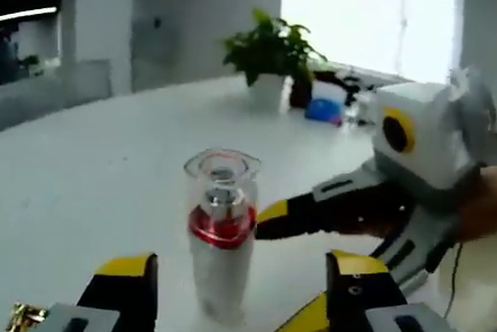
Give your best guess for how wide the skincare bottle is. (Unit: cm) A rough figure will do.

About 4 centimeters across.

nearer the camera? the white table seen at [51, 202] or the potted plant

The closer one is the white table.

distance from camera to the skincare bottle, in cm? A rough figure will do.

About 14 centimeters from the camera.

